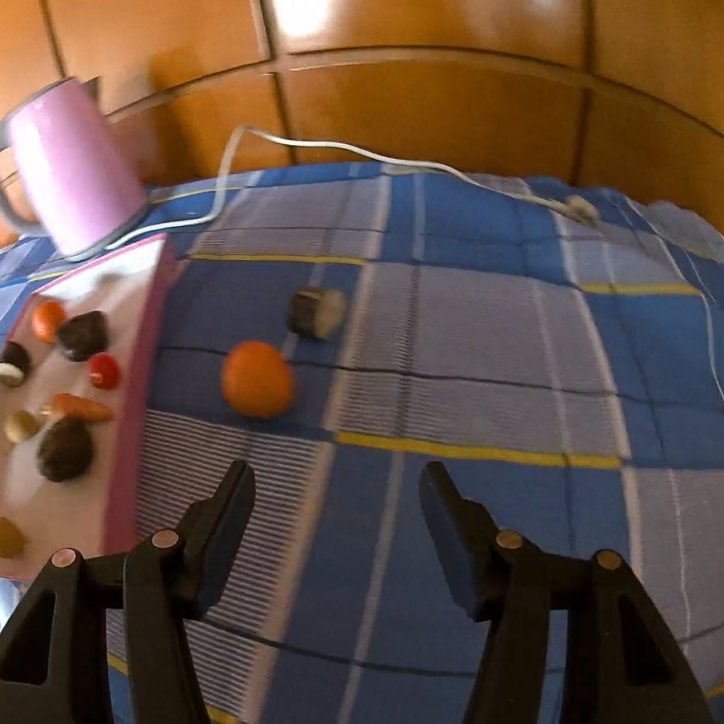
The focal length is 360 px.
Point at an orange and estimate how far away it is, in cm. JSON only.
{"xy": [257, 383], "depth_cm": 17.3}
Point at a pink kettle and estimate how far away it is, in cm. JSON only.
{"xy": [86, 197], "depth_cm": 31.9}
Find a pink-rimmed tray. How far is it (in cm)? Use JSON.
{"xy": [86, 514], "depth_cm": 15.8}
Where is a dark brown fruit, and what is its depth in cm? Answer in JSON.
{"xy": [67, 450], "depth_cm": 16.1}
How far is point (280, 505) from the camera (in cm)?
16.2
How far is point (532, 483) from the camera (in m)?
0.153
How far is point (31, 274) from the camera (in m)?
0.399
